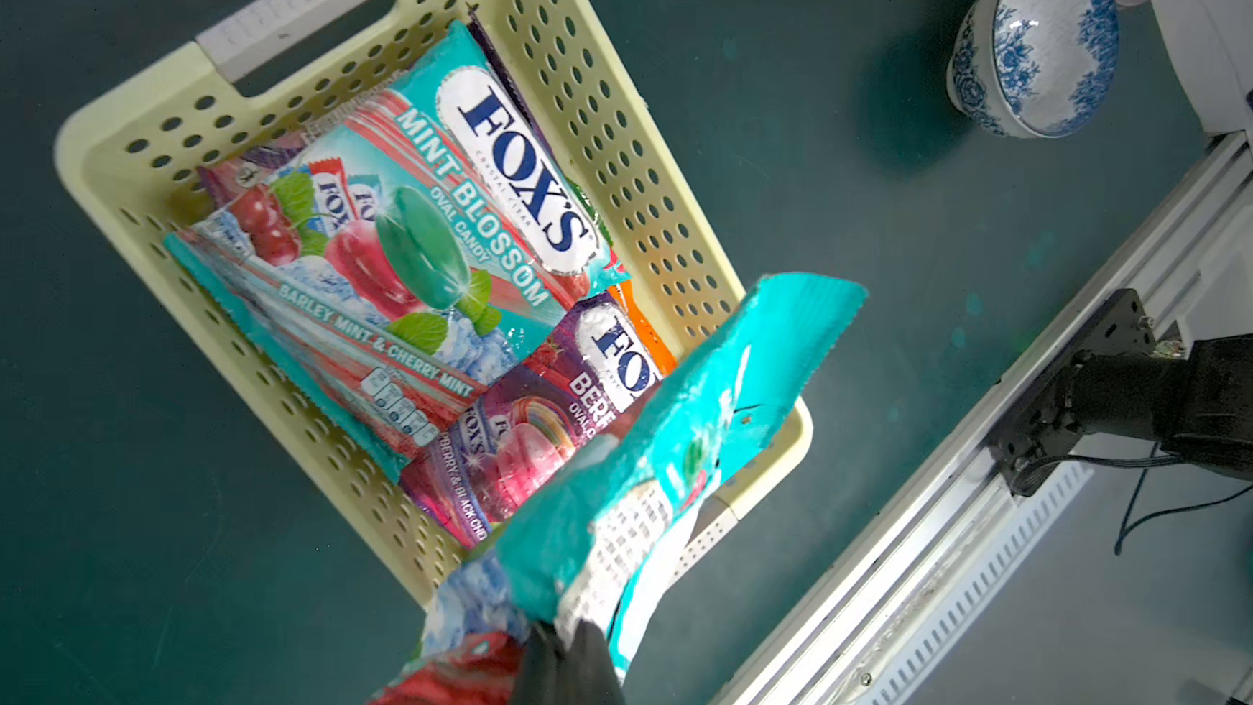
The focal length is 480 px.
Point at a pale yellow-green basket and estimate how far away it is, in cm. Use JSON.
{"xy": [132, 131], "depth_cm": 17.7}
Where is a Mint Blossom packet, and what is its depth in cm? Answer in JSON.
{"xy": [453, 243], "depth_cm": 22.2}
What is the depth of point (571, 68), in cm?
23.7
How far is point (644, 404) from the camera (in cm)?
10.3
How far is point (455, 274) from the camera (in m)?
0.23
